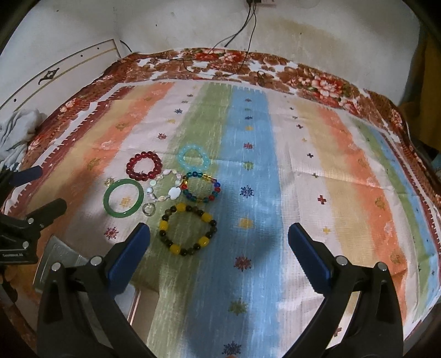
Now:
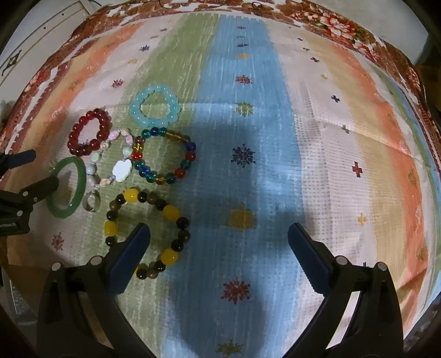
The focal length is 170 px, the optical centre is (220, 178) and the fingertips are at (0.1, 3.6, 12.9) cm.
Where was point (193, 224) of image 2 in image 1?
[218, 224]
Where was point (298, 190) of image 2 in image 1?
[279, 211]
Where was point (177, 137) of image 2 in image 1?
[209, 178]
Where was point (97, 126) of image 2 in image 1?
[151, 163]
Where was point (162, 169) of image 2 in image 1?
[200, 195]
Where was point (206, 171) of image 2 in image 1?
[226, 198]
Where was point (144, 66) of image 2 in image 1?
[181, 127]
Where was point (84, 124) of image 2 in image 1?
[139, 160]
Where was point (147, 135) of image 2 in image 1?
[190, 175]
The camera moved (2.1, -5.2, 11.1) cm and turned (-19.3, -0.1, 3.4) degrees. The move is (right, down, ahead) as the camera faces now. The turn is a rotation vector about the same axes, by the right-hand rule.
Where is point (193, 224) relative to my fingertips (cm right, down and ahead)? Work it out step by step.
Same point in image 1: (218, 224)
Lens distortion: small
With the camera's turn undone = (218, 224) rotated by (19.3, 0.1, -3.4) degrees = (219, 166)
Shift in y = 166 - 224 = -58 px
Pixels from centre = 166 - 178 = -12 px
Depth = (focal length * move down - pixels from centre * move ahead) / shift = (170 * (-5.2) - (-12) * 11.1) / (-58) = (-884 - (-133.2)) / (-58) = -750.8 / (-58) = 12.9 cm
Right of the camera ≈ -2.1 cm
Down from the camera ≈ 3.7 cm
From the fingertips = (right, down, depth) - fingertips = (-2.1, 3.7, 12.9) - (0.1, 3.6, 12.9) = (-2.2, 0.1, 0.0) cm
Between the fingers? maybe
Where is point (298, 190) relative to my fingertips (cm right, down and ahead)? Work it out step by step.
Same point in image 1: (279, 211)
Lens distortion: small
With the camera's turn undone = (279, 211) rotated by (19.3, 0.1, -3.4) degrees = (279, 150)
Shift in y = 150 - 190 = -40 px
Pixels from centre = 150 - 178 = -28 px
Depth = (focal length * move down - pixels from centre * move ahead) / shift = (170 * (-5.2) - (-28) * 11.1) / (-40) = (-884 - (-310.8)) / (-40) = -573.2 / (-40) = 14.3 cm
Right of the camera ≈ 7.2 cm
Down from the camera ≈ 1.1 cm
From the fingertips = (right, down, depth) - fingertips = (7.2, 1.1, 14.3) - (0.1, 3.6, 12.9) = (7.1, -2.5, 1.4) cm
Between the fingers? no
